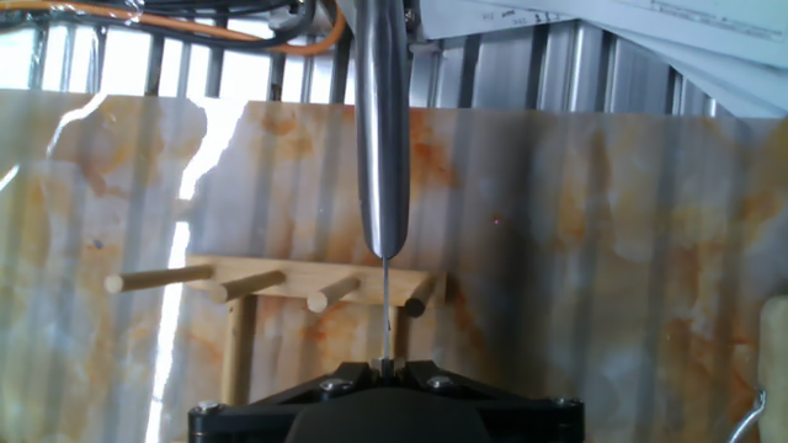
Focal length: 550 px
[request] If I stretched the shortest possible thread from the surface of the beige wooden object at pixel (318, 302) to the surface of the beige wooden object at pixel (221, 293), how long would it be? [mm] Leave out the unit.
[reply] 36
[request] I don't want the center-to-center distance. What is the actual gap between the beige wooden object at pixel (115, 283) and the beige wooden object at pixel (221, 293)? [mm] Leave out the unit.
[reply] 32
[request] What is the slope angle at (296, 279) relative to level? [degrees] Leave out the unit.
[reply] 11
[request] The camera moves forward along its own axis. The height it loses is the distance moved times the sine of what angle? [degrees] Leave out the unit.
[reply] 84
